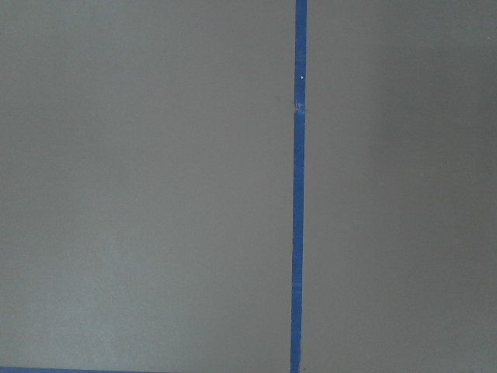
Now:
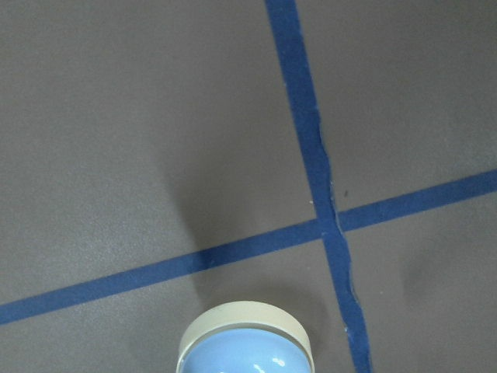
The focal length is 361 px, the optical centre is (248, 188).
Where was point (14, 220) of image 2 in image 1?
[167, 338]
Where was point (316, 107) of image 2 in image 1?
[300, 332]
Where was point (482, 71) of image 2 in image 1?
[365, 338]
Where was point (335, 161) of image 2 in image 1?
[303, 355]
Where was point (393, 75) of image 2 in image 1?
[331, 330]
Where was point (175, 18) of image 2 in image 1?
[259, 288]
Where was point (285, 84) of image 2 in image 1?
[291, 321]
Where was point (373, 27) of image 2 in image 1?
[327, 311]
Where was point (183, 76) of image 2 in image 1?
[255, 307]
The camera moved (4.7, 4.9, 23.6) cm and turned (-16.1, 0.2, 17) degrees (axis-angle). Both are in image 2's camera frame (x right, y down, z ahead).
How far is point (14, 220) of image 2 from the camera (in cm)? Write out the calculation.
In image 1: (167, 338)
Lens distortion: small
Without the rotation = (167, 338) rotated by (16.1, -0.2, -17) degrees = (202, 246)
Shift in x = 202 - 14 = 188 px
Pixels from centre = 202 - 248 = -46 px
Depth = (focal length * move right - pixels from centre * move ahead) / shift = (361 * 4.7 - (-46) * 23.6) / 188 = (1696.7 - (-1085.6)) / 188 = 2782.3 / 188 = 14.8 cm
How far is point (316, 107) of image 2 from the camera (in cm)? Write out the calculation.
In image 1: (300, 332)
Lens distortion: small
Without the rotation = (300, 332) rotated by (16.1, -0.2, -17) degrees = (319, 206)
Shift in y = 206 - 107 = 99 px
Pixels from centre = 206 - 188 = 18 px
Depth = (focal length * move down - pixels from centre * move ahead) / shift = (361 * 4.9 - 18 * 23.6) / 99 = (1768.9 - 424.8) / 99 = 1344.1 / 99 = 13.6 cm
